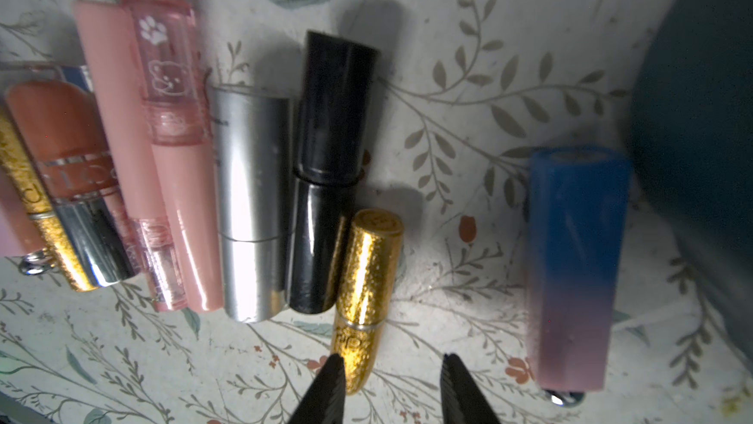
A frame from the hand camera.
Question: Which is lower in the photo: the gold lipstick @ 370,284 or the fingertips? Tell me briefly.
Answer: The fingertips are lower in the photo.

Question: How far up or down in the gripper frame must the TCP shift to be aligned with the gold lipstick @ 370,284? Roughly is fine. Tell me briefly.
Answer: I'd say 1 in up.

